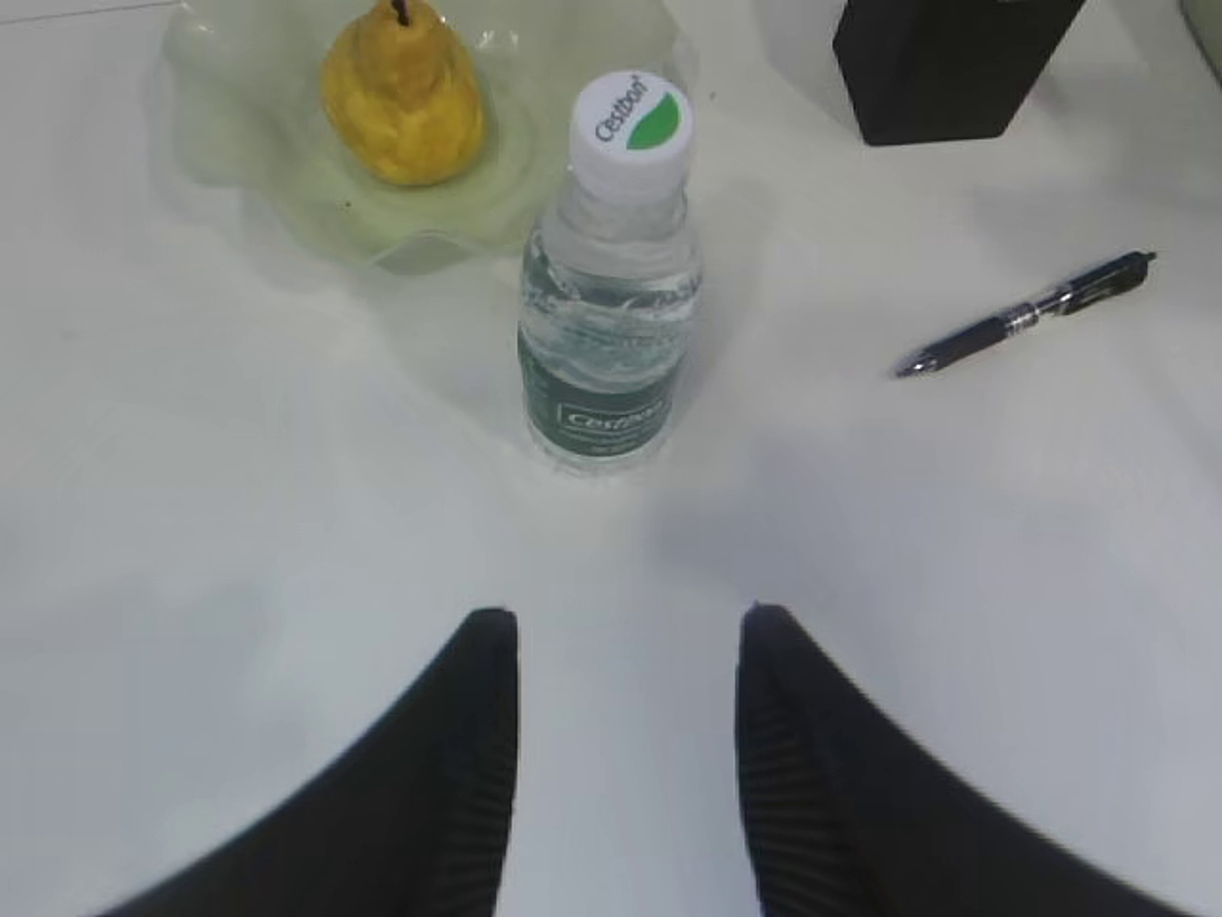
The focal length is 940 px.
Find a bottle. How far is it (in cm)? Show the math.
Position in the image: (608, 308)
Edge pixels: (524, 261), (701, 272)
Size in the image = √((701 − 524)² + (272 − 261)²) = 177 px
Real size ≈ 5.5 cm
Distance = focal length × real size / size in the image = 940 × 5.5 / 177 = 29.2 cm
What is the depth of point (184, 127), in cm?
38.6
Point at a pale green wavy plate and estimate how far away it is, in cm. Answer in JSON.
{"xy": [251, 144], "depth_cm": 40.9}
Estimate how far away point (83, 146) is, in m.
0.441
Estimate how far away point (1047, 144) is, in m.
0.482
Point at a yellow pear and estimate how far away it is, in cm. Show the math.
Position in the image: (403, 98)
Edge pixels: (348, 146), (467, 49)
Size in the image = √((467 − 348)² + (146 − 49)²) = 154 px
Real size ≈ 6.6 cm
Distance = focal length × real size / size in the image = 940 × 6.6 / 154 = 40.3 cm
